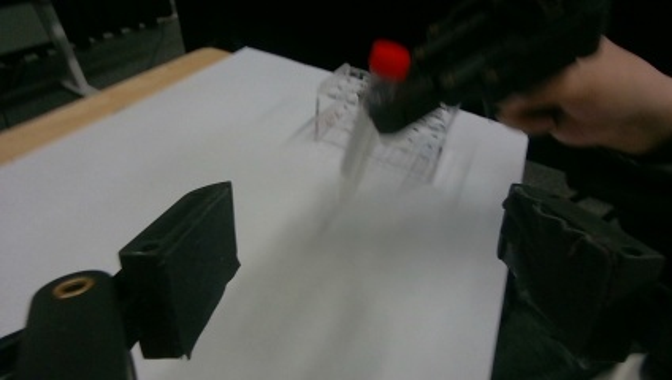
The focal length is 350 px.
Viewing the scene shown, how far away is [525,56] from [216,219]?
0.568 feet

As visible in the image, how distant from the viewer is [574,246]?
0.233ft

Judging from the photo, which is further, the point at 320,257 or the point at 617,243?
the point at 320,257

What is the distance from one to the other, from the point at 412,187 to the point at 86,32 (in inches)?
92.13

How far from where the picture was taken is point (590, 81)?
0.19 m

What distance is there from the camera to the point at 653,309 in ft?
0.21

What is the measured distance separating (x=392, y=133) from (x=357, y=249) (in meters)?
0.14

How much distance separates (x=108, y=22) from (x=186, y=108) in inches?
83.33

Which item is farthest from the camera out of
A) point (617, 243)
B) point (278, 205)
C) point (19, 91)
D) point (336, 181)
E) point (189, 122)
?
point (19, 91)

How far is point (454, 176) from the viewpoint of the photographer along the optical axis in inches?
16.11

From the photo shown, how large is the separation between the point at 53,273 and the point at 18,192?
0.12 m

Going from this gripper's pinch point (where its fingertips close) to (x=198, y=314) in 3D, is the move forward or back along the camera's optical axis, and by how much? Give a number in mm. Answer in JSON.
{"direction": "back", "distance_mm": 36}

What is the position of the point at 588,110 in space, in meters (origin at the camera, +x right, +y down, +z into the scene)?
(0.148, -0.047, 0.200)

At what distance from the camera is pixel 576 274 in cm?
7.1

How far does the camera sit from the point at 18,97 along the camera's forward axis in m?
1.53

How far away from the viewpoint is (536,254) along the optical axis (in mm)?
82

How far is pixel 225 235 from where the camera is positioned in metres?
0.09

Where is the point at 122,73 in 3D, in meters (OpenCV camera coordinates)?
(-1.119, -0.615, 1.791)

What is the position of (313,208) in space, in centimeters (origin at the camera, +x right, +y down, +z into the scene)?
(-2.4, 1.8, 35.4)

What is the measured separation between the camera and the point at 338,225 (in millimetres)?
340

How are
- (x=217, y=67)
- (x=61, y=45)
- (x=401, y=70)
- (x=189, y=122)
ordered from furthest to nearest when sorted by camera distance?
(x=61, y=45)
(x=217, y=67)
(x=189, y=122)
(x=401, y=70)

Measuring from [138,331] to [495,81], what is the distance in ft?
0.61

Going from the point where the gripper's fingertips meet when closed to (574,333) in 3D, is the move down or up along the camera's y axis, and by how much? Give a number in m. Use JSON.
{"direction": "down", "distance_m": 0.022}

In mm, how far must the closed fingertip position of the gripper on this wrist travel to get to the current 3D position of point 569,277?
58

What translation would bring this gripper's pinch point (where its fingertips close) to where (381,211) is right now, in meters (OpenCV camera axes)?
(0.037, 0.014, 0.244)

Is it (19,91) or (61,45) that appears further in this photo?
(19,91)

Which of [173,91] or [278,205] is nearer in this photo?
[278,205]
